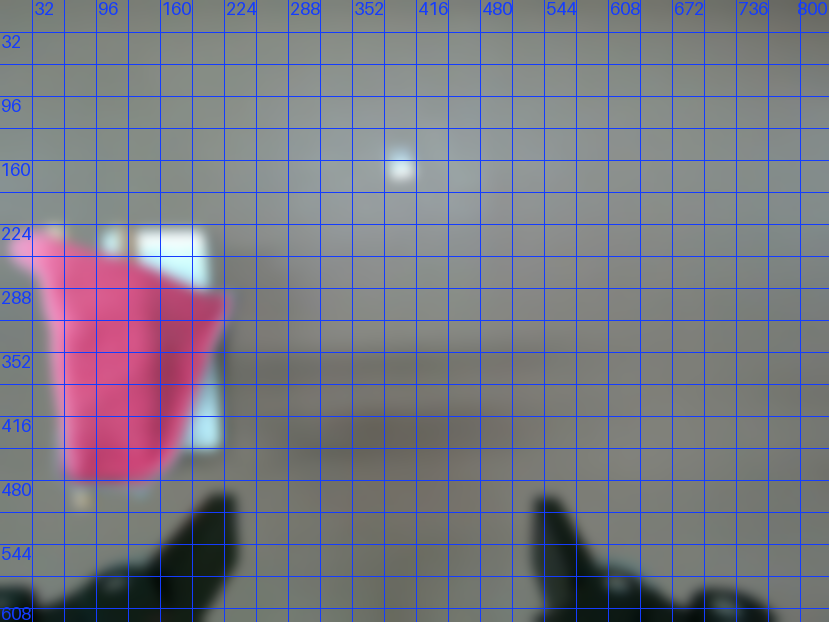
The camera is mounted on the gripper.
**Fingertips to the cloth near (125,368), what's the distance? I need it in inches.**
14.4 inches.

